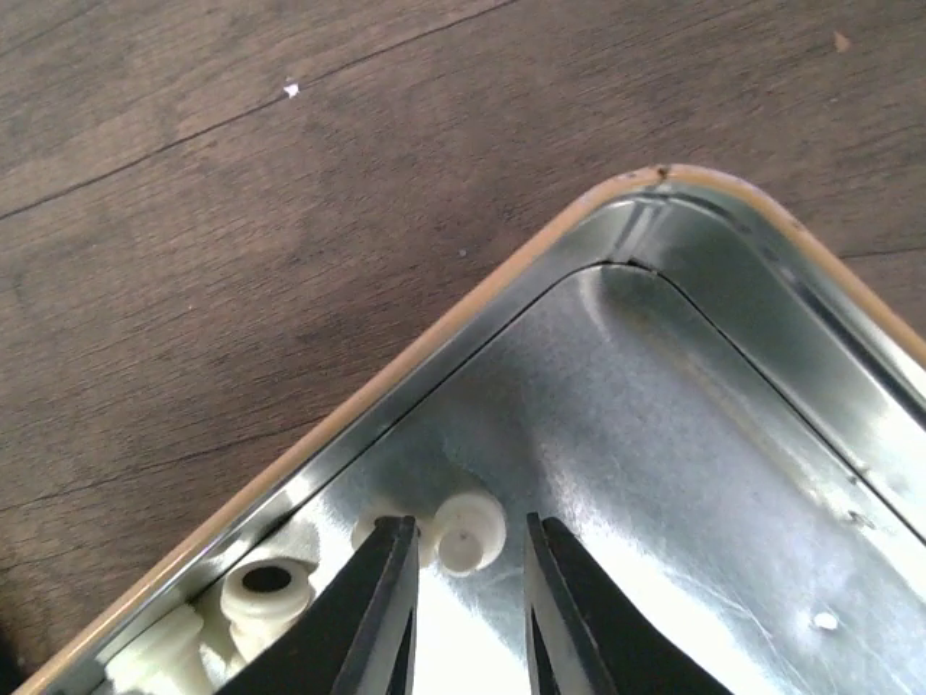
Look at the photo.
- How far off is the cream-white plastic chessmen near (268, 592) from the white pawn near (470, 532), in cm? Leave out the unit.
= 4.3
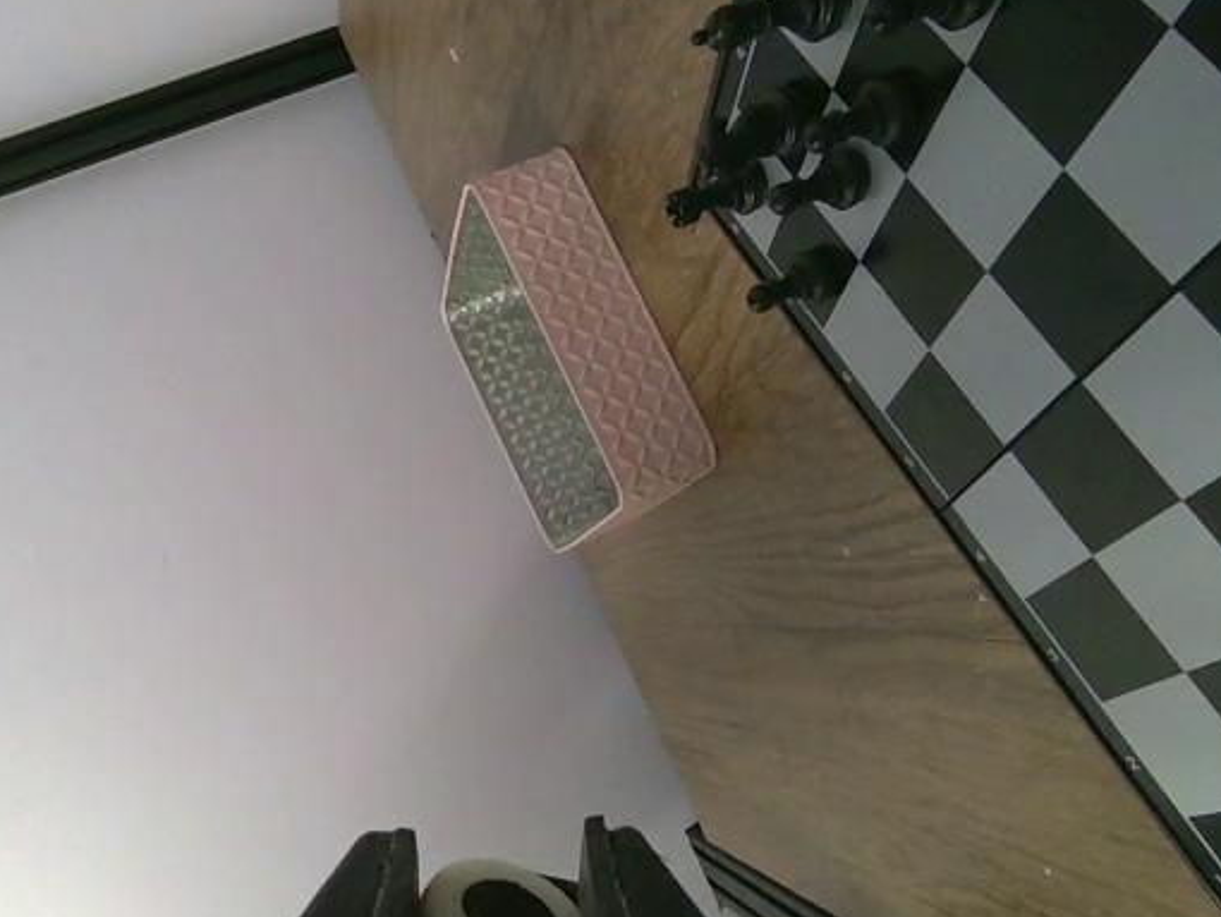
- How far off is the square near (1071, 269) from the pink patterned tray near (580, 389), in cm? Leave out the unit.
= 24.0
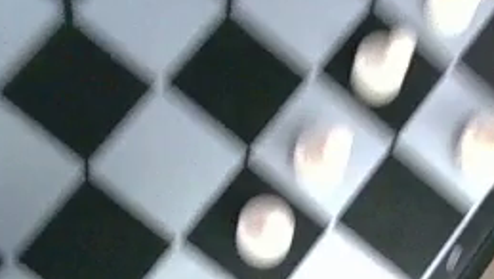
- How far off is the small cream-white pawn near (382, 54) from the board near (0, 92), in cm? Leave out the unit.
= 10.5
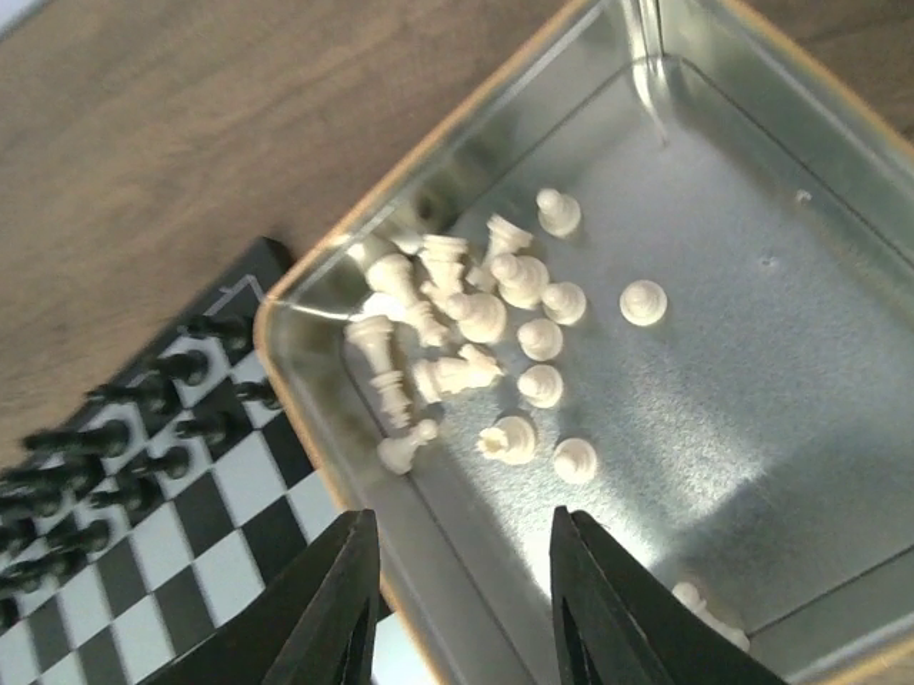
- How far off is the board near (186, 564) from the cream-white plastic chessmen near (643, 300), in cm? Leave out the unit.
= 23.3
